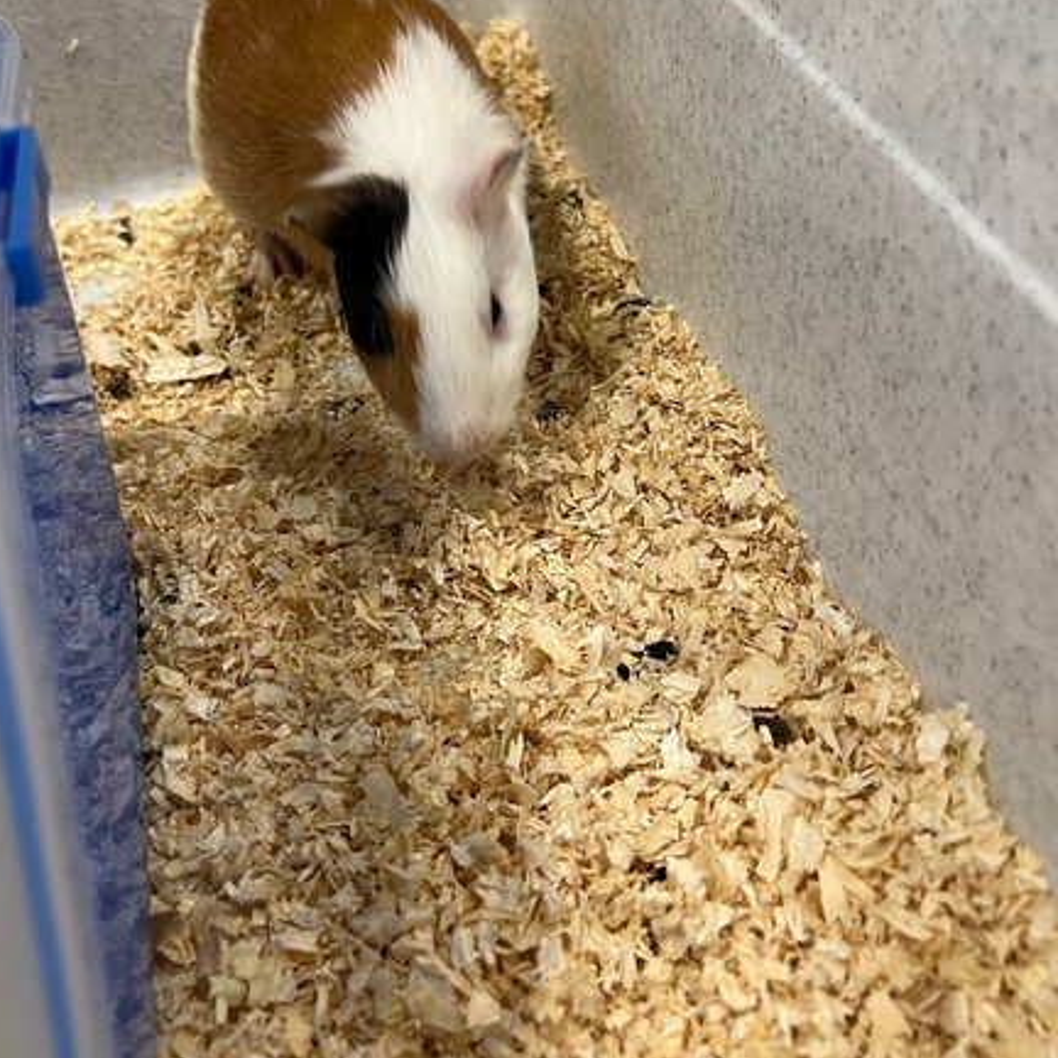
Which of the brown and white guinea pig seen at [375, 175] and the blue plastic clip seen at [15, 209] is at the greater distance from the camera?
the brown and white guinea pig

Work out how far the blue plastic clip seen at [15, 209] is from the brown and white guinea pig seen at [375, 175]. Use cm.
about 16.7 cm

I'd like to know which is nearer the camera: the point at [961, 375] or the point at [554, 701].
the point at [961, 375]

